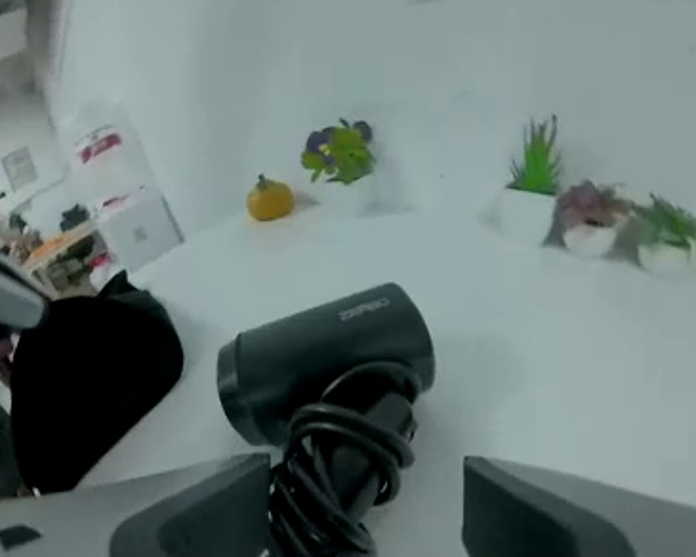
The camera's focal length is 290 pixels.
(1) The spot at pixel 382,48 from the handle at pixel 338,479, distance?
Solution: approx 49.7 cm
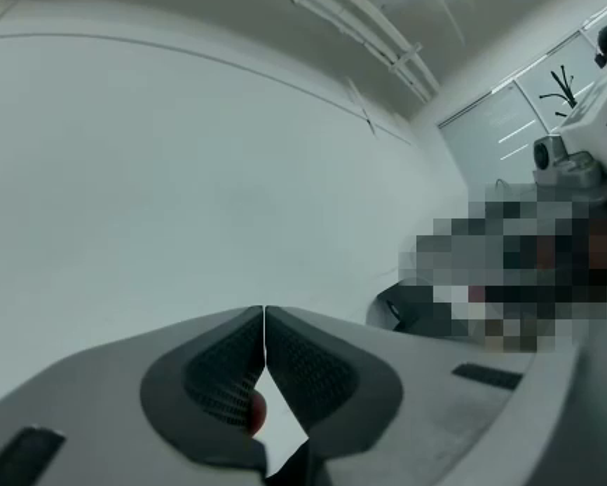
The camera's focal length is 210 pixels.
(2) The bare white wall at pixel 167,170 from the spot at pixel 401,226, distance?
Solution: approx 124.5 cm
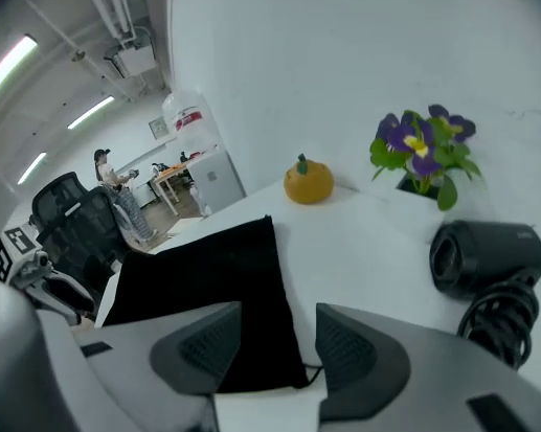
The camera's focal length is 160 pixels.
(3) The spot at pixel 400,241 from the spot at pixel 167,237, distance?
Solution: approx 278.4 cm
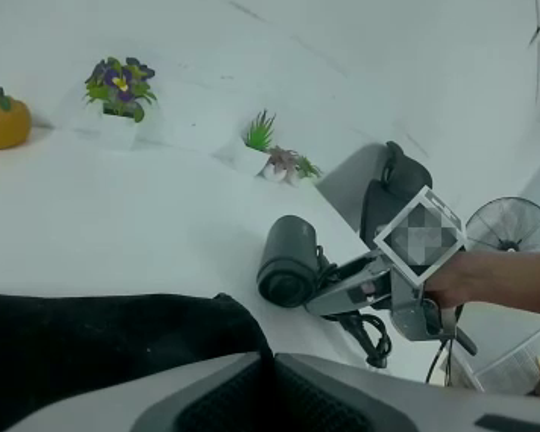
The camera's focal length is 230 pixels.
(4) The spot at pixel 213,182 from the spot at pixel 357,282, distance?
Solution: approx 32.3 cm
